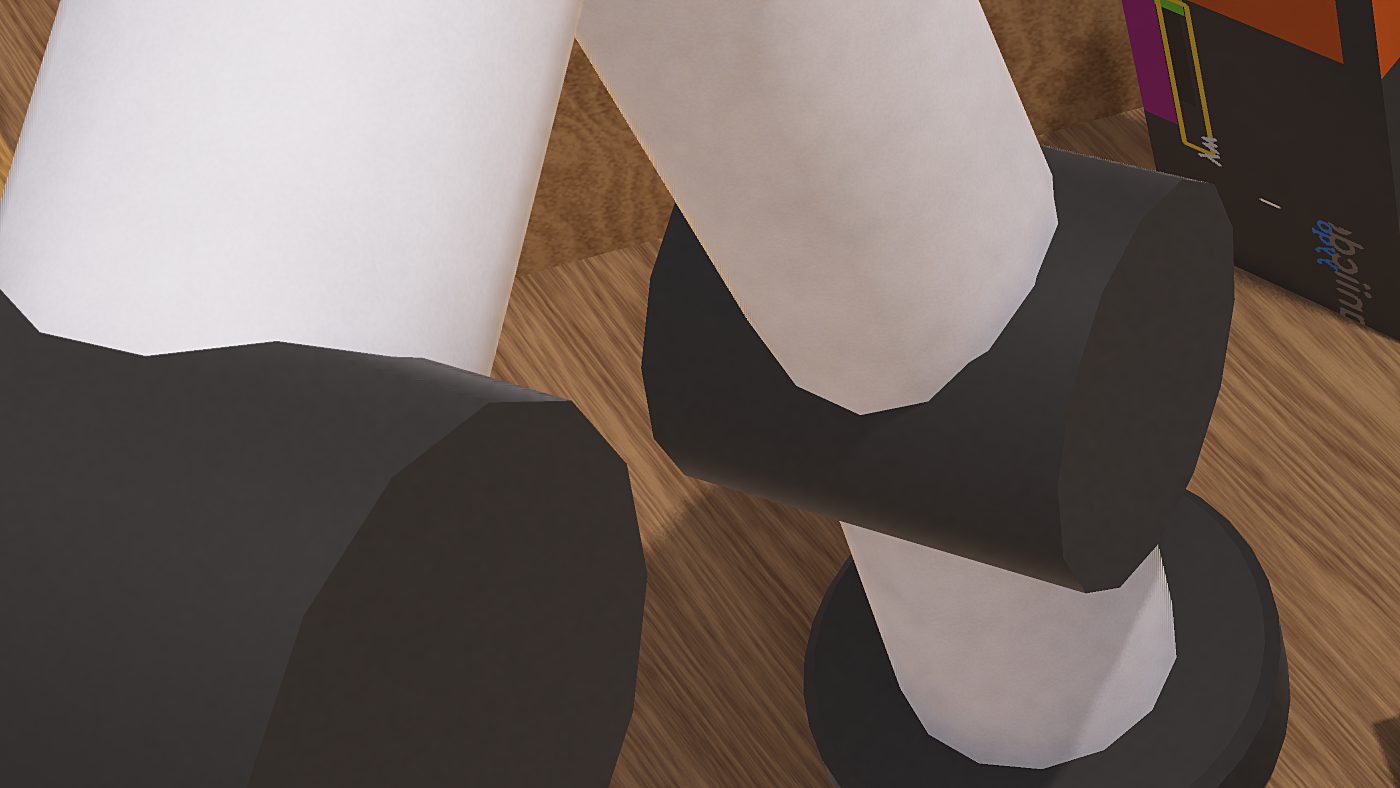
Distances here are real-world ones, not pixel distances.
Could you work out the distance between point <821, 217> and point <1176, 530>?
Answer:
That's roughly 285 mm.
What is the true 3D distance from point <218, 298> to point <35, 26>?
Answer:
They're about 817 mm apart.
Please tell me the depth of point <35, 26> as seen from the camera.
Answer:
I'd estimate 1276 mm.
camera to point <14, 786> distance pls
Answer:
Estimated at 464 mm.
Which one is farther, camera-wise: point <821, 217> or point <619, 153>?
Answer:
Point <619, 153> is the farther one.
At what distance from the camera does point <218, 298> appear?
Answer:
Around 489 mm.
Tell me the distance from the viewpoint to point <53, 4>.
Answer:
That's 1281 mm.
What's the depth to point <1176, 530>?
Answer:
Somewhere near 975 mm.
